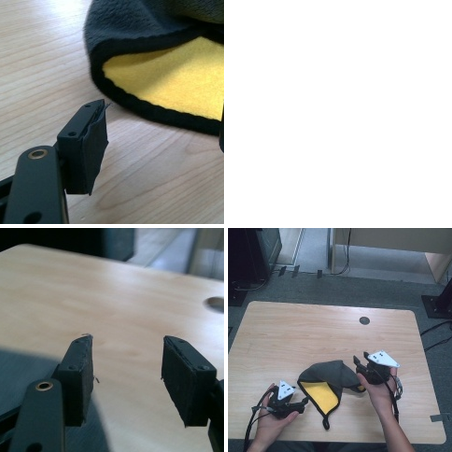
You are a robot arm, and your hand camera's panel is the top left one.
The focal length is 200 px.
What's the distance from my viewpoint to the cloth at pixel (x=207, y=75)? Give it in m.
about 0.130 m
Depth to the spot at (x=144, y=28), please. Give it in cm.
about 14.7 cm
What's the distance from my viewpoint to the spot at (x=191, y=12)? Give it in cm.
about 15.0 cm
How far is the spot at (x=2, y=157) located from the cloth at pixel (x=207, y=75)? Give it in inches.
about 5.4 in
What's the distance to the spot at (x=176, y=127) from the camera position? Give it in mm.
about 123 mm
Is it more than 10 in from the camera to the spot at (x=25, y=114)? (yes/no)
no
